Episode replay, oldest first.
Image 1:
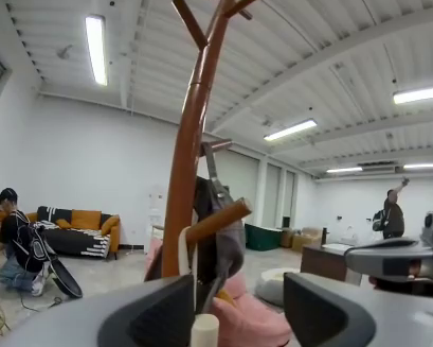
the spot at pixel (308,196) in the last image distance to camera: 4.70 m
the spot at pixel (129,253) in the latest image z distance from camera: 2.48 m
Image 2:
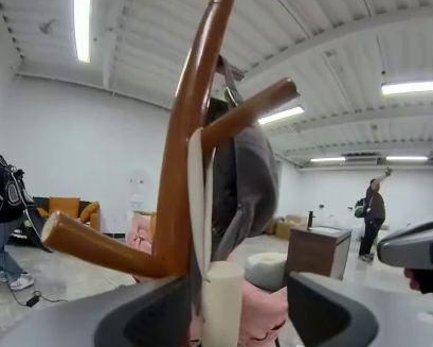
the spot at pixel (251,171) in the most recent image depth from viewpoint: 0.15 m
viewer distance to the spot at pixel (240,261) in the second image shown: 2.15 m
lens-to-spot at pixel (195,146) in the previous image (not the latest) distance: 0.20 m
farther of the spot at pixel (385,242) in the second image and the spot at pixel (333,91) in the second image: the spot at pixel (333,91) in the second image
